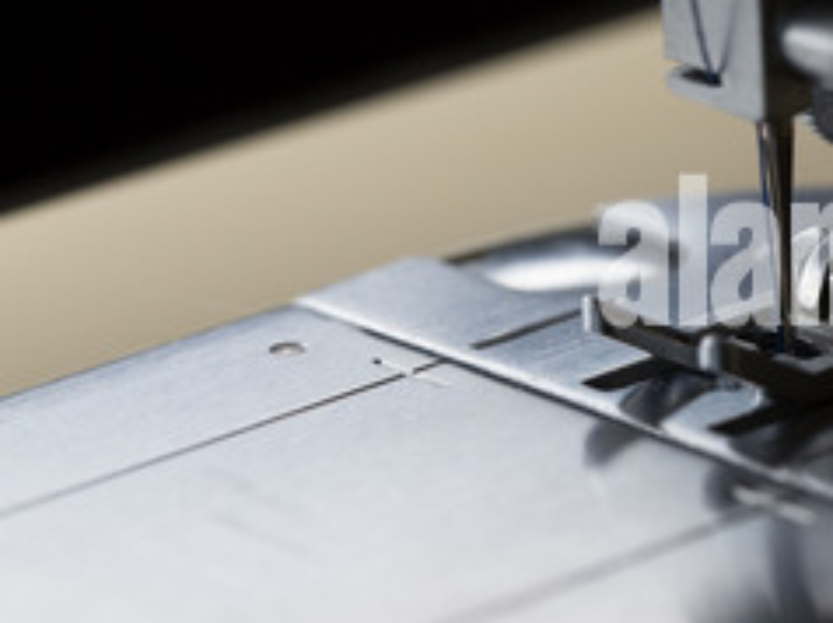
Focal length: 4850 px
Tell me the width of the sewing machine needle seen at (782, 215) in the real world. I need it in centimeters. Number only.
0.2
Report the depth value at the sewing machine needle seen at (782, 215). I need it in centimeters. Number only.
51.3
